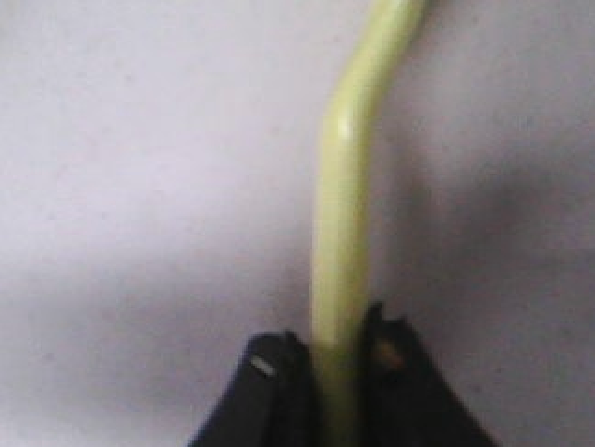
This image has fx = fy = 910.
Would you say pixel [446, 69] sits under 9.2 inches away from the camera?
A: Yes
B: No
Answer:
A
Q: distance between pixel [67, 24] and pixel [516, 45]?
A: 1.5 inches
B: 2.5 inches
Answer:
B
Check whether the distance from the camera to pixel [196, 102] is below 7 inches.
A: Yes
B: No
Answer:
A
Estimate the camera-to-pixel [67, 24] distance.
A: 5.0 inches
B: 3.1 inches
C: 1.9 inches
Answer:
A
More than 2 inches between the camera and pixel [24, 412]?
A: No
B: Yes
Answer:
B
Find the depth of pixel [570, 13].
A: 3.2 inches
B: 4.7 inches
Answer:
B
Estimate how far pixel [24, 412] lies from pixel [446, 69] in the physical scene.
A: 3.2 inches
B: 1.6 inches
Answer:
A
